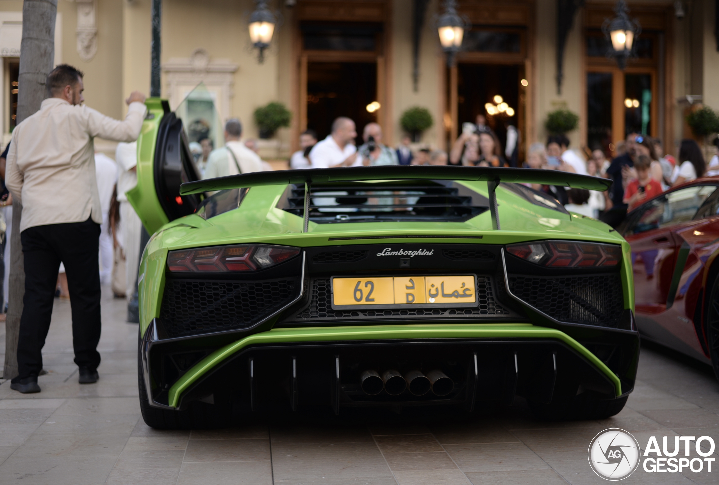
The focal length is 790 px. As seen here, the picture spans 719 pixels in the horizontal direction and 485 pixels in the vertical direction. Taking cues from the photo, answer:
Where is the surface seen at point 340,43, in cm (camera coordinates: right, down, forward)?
(-38, -392, 1561)

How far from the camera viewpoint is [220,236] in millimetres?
3184

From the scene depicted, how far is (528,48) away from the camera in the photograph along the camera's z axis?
1562cm

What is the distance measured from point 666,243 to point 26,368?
4041 millimetres

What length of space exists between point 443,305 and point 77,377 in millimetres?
2772

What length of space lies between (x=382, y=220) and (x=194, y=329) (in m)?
0.91

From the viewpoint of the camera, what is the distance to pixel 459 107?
51.6ft

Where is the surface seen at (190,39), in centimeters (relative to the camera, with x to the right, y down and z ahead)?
(-307, -369, 1438)

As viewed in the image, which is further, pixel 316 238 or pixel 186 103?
pixel 186 103

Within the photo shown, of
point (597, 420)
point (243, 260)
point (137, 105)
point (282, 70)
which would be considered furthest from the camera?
point (282, 70)

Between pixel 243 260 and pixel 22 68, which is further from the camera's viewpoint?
pixel 22 68

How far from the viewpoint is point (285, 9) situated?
15234mm

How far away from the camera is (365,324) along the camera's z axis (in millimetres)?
3090

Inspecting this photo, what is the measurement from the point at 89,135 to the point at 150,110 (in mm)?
384

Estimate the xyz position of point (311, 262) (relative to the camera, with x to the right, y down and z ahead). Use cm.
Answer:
(-19, 8, 309)

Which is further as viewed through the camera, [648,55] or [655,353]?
[648,55]

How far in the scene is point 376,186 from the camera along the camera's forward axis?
3912 millimetres

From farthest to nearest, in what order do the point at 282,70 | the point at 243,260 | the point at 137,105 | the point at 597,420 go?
the point at 282,70, the point at 137,105, the point at 597,420, the point at 243,260

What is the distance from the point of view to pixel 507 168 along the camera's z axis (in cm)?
321

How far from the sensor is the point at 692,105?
618 inches

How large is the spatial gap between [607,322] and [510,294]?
1.62 feet

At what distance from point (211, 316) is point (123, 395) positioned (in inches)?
61.4

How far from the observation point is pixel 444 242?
3.12 meters
